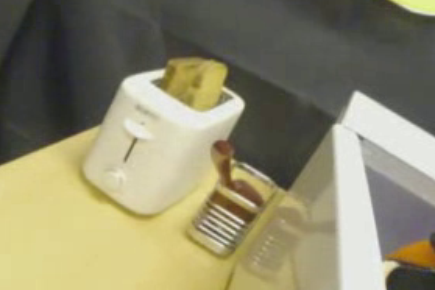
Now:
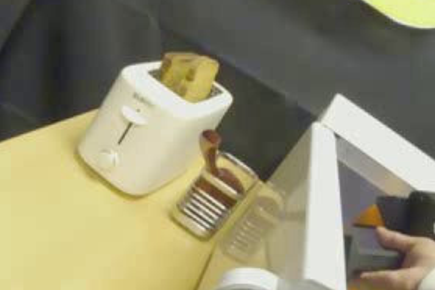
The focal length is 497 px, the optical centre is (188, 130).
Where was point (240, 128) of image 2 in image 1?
[255, 135]
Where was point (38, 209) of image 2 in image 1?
[42, 236]
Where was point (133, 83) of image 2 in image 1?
[135, 95]
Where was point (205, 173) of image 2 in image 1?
[219, 187]
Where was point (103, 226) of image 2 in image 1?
[114, 250]
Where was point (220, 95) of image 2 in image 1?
[231, 102]
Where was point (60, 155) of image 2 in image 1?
[63, 176]
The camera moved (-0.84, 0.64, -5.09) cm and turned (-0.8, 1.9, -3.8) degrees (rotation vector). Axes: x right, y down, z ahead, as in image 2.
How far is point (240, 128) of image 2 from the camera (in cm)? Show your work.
In image 1: (255, 135)
Lens distortion: small
Corrected for the turn = (255, 135) rotated by (0.8, -1.9, 3.8) degrees = (238, 132)
Disparity in y = 132 − 128 = 4 px, too small to triangulate
Estimated depth ≈ 109.3 cm
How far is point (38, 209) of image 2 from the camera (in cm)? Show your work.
In image 1: (42, 236)
Lens distortion: too large to triangulate
Estimated depth ≈ 57.3 cm
